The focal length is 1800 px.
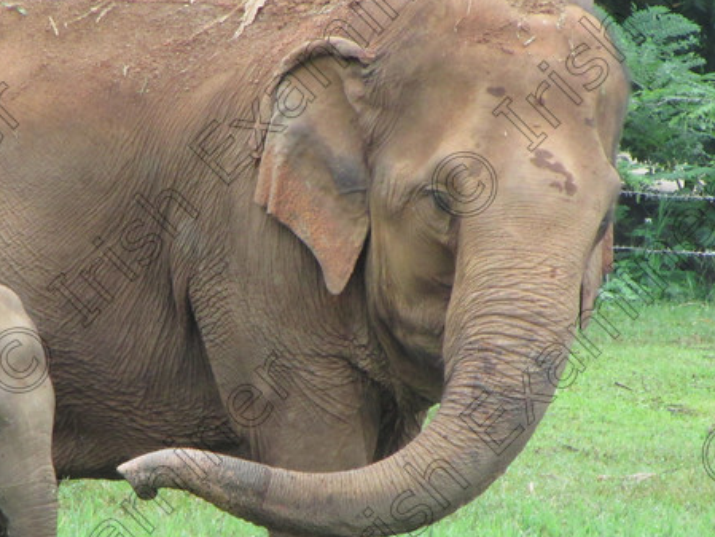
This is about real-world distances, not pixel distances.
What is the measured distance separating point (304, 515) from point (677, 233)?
1100cm

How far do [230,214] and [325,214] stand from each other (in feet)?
1.38

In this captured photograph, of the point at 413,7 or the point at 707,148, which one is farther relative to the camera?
the point at 707,148

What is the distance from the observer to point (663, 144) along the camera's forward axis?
15405 mm

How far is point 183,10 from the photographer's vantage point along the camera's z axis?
6.06 metres

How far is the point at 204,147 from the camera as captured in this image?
18.6 feet

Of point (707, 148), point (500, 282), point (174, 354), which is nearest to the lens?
point (500, 282)

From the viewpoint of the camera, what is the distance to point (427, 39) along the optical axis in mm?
5251

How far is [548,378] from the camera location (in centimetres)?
489

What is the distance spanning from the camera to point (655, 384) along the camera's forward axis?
37.2 feet

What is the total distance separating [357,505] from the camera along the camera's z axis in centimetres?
476

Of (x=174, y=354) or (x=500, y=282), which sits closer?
(x=500, y=282)

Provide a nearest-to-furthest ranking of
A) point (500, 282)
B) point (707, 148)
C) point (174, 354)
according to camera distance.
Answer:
point (500, 282)
point (174, 354)
point (707, 148)

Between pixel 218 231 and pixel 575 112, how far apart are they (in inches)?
46.6

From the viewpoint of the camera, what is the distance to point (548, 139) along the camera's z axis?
5048mm

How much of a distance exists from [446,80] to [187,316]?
48.1 inches

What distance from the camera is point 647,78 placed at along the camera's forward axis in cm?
1535

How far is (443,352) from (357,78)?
2.81 ft

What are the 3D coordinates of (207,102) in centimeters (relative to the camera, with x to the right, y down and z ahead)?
(-47, -52, 571)

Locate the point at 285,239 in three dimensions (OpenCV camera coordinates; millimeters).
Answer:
(-213, -85, 5373)

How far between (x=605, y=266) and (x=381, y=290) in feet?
2.47

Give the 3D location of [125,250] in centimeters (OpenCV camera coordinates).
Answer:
(-76, -6, 584)
